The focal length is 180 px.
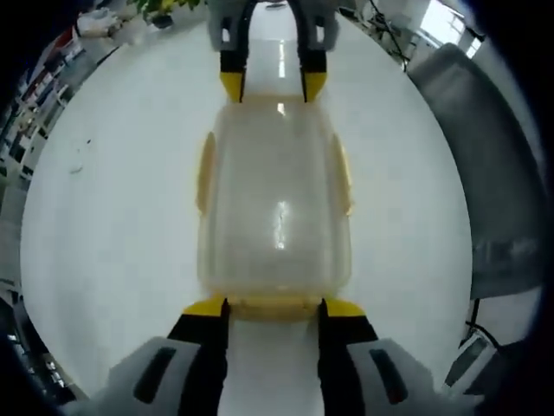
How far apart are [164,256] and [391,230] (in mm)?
194

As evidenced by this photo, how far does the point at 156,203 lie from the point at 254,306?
121 millimetres

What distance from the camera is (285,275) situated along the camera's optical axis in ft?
0.41

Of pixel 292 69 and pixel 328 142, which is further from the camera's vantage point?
pixel 292 69

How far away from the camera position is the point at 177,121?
6.43 inches

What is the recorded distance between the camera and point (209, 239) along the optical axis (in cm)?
13.1

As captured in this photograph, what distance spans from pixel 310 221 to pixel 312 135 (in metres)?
0.08

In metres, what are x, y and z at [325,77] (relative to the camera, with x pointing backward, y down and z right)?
(-0.126, -0.124, 0.046)

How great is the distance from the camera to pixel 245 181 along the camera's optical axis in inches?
5.61

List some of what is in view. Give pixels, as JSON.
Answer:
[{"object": "clear food container", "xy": [275, 208]}]

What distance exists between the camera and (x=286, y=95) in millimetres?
171

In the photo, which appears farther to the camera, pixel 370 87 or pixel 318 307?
pixel 370 87

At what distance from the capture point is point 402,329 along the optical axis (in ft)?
0.37

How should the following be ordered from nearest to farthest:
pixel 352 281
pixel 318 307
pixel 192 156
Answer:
pixel 318 307
pixel 352 281
pixel 192 156

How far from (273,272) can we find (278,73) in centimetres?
23.3

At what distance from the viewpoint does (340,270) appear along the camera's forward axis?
0.13 metres

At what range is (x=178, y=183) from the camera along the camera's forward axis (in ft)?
0.47

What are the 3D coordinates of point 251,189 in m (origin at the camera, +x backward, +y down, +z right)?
(-0.141, -0.020, -0.018)
